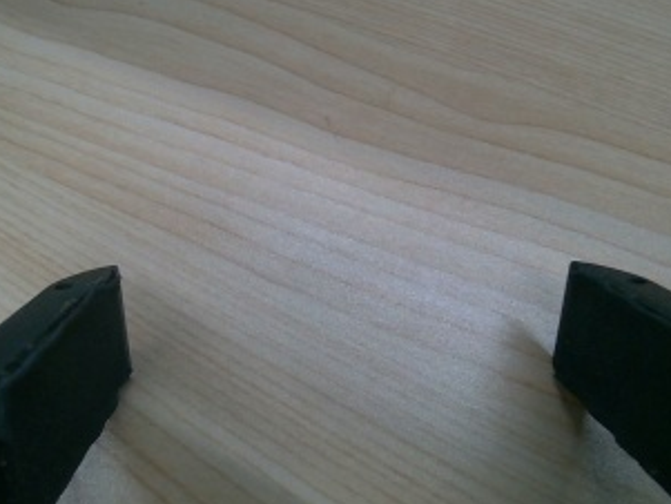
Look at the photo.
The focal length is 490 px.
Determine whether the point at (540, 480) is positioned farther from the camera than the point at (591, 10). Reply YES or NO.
NO
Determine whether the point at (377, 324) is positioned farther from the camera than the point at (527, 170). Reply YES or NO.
NO
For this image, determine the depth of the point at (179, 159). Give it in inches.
4.8 in
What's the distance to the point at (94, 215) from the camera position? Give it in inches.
4.5 in
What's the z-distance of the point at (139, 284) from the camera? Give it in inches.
4.2 in
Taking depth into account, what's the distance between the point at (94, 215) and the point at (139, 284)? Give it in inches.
0.9 in
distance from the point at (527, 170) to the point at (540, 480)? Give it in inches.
2.9 in
